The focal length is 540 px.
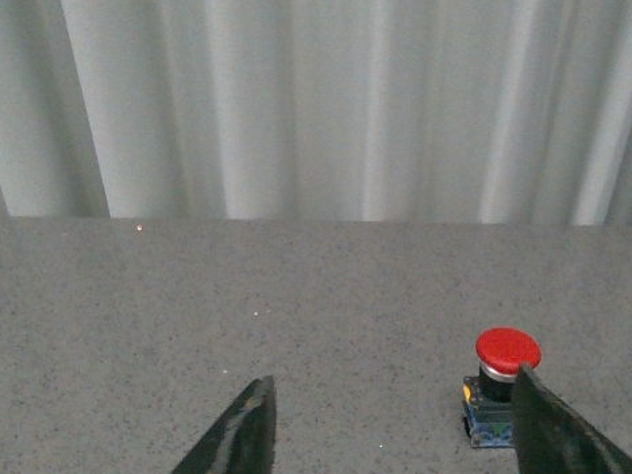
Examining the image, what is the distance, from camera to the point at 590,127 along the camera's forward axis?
1.930 feet

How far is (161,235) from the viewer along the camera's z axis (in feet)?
2.114

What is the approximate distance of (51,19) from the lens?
1.927ft

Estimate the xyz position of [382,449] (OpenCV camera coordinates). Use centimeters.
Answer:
(4.4, 13.8, 34.0)

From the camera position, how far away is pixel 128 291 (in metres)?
0.528

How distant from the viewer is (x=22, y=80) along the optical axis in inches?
24.05

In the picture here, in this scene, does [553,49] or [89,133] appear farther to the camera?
[89,133]

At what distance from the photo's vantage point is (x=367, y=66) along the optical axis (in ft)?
1.879

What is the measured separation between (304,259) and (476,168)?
223mm

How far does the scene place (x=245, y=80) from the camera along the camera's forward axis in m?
0.589

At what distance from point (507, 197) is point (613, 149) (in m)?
0.122

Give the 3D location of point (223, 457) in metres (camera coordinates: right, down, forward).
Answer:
(-0.013, 0.030, 0.073)

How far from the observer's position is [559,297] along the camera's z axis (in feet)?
1.642

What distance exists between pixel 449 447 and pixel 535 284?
245 mm

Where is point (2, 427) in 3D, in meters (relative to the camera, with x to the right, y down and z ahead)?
(-0.216, 0.131, 0.367)

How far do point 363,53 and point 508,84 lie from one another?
15.4 centimetres

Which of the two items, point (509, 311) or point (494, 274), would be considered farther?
point (494, 274)

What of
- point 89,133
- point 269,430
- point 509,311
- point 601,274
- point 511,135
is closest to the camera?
point 269,430

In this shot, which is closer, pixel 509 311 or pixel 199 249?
pixel 509 311

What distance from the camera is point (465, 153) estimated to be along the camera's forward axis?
2.003 feet

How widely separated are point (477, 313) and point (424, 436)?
6.41 inches

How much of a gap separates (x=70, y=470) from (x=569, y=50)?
1.935 ft

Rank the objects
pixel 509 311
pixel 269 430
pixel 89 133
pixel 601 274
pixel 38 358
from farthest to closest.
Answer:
pixel 89 133
pixel 601 274
pixel 509 311
pixel 38 358
pixel 269 430
